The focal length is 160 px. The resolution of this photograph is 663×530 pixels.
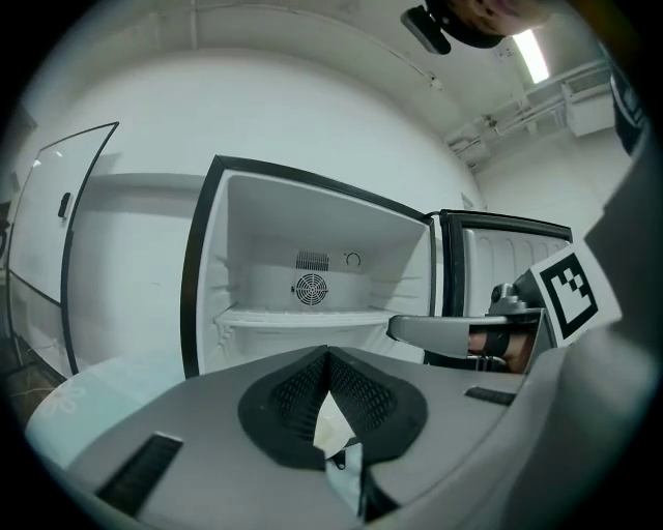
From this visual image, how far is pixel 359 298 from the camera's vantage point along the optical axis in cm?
44.3

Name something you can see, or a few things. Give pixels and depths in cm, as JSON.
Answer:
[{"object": "open white fridge", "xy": [311, 228], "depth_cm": 31.6}]

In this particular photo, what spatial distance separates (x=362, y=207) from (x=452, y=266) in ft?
0.639

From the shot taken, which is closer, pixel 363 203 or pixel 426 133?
pixel 363 203

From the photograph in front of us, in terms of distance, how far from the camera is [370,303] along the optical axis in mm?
437

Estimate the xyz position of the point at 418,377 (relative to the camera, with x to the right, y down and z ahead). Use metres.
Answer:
(0.039, 0.051, 0.057)

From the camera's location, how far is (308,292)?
393 mm

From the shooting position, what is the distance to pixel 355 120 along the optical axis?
26.32 inches

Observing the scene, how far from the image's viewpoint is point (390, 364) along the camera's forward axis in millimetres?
72

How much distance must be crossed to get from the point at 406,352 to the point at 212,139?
2.978 ft

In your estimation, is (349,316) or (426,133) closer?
(349,316)

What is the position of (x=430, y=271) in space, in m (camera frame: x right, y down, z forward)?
(0.194, 0.012, 0.278)

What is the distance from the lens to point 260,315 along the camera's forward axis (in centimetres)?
22.5

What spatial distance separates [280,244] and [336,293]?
19.5 cm

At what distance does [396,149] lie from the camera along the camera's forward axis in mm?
746

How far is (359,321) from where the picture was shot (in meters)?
0.254

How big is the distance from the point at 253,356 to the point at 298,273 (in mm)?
237

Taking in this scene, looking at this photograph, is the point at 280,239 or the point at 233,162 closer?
the point at 233,162
